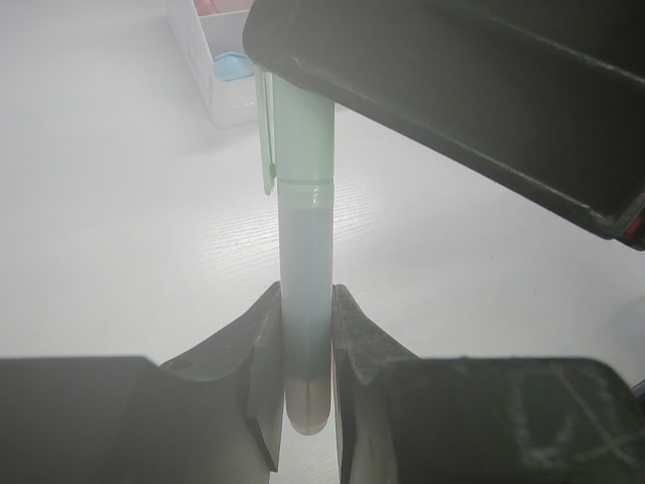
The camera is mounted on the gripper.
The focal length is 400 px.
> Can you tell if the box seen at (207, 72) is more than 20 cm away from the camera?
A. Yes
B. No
A
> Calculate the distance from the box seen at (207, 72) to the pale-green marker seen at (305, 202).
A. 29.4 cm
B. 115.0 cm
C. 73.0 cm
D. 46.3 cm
A
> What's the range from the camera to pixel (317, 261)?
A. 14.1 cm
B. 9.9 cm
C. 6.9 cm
B
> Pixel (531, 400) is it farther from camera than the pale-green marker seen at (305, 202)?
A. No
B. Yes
A
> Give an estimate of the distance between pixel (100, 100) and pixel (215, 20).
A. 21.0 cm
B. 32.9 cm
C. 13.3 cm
C
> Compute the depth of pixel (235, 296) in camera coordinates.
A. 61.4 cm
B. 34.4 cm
B
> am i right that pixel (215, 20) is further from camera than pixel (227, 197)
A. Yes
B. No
B
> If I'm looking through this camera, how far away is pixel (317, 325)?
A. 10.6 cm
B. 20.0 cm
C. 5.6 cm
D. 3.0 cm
A
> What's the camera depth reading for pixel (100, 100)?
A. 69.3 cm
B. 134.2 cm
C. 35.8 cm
C
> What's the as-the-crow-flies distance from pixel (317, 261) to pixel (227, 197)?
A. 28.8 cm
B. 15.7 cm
A
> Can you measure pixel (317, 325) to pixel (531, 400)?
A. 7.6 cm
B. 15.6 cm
A
